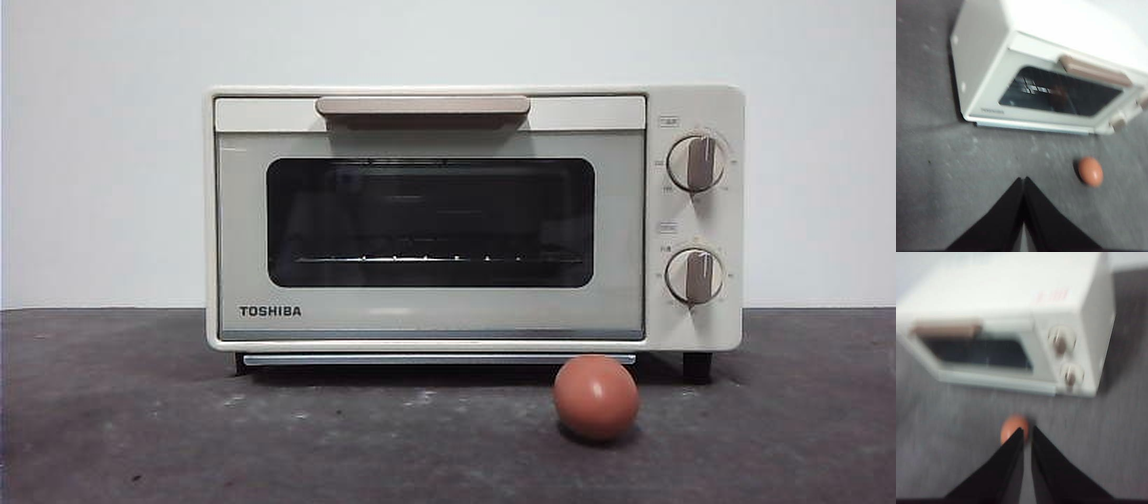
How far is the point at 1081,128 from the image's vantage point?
519 mm

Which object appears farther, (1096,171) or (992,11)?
(1096,171)

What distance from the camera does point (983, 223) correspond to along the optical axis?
0.261ft

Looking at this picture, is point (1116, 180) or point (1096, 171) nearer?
point (1096, 171)

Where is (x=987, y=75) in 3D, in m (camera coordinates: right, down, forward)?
(-0.046, -0.067, 0.316)

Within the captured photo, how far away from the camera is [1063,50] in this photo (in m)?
0.31

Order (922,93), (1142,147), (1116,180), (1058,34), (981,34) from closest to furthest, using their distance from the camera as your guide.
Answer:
1. (1058,34)
2. (981,34)
3. (922,93)
4. (1116,180)
5. (1142,147)

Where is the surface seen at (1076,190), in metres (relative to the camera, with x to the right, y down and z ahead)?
(0.103, 0.122, 0.449)

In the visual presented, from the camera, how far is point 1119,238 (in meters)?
0.43

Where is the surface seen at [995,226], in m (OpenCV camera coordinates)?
(-0.009, 0.033, 0.078)

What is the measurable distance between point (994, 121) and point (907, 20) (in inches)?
11.93

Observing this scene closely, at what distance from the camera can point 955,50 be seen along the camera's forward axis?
450 millimetres

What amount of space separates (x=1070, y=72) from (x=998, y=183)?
200 mm

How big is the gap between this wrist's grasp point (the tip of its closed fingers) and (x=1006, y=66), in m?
0.22

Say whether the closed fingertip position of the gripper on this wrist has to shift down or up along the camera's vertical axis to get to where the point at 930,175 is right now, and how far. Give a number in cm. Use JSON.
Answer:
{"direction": "down", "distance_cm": 3.8}

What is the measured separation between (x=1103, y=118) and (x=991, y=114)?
0.25 m

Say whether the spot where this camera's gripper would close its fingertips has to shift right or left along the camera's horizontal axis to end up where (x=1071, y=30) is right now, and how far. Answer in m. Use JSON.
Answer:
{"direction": "right", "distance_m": 0.068}

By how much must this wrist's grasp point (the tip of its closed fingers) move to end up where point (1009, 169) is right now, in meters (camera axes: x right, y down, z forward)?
(-0.024, 0.044, 0.278)

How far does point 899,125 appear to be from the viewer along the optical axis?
13.87 inches

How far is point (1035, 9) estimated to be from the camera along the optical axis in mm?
317

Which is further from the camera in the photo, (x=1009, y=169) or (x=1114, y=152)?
(x=1114, y=152)

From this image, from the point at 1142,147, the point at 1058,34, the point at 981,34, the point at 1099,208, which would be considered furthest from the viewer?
the point at 1142,147

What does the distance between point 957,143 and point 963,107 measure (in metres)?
0.06

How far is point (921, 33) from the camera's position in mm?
499

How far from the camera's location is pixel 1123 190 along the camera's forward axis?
515 millimetres

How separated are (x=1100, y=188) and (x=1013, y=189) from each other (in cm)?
42.5
